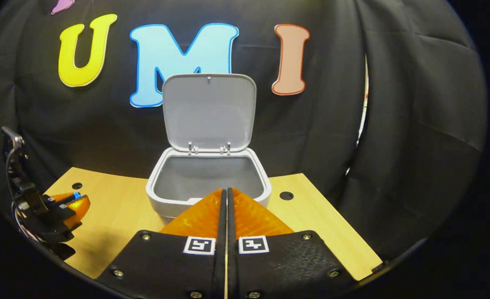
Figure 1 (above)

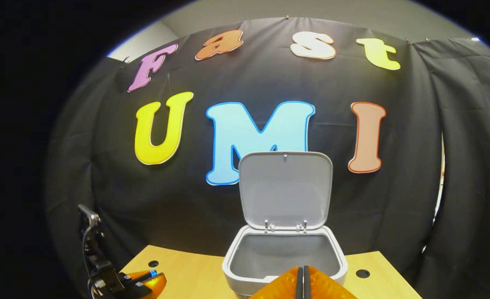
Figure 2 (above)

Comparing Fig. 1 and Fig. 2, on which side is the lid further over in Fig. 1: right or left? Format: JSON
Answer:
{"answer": "left"}
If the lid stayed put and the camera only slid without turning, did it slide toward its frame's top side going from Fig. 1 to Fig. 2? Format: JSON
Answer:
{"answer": "yes"}
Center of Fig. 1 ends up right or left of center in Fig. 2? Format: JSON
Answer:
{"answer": "right"}
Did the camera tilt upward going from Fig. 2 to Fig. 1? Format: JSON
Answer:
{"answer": "no"}
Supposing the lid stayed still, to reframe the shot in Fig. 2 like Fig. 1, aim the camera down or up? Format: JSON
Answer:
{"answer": "down"}
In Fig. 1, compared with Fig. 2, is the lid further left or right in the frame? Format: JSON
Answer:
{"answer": "left"}
